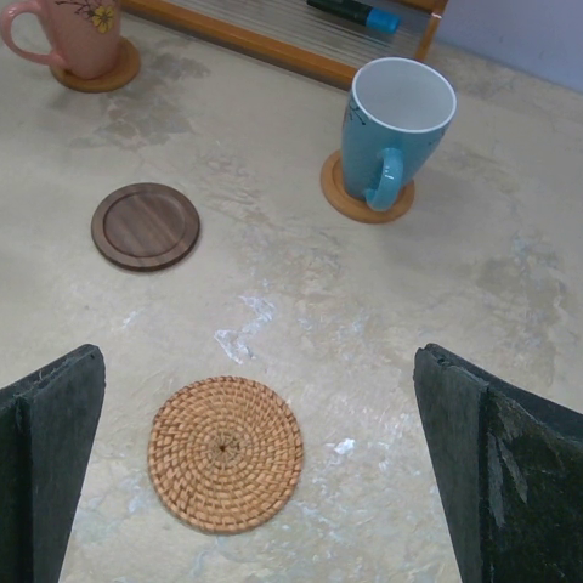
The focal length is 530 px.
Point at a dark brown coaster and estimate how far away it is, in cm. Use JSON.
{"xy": [146, 225], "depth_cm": 44.4}
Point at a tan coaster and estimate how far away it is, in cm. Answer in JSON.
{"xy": [224, 446], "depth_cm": 36.5}
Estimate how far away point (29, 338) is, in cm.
39.3
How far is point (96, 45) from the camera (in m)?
0.486
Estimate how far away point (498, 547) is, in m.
0.097
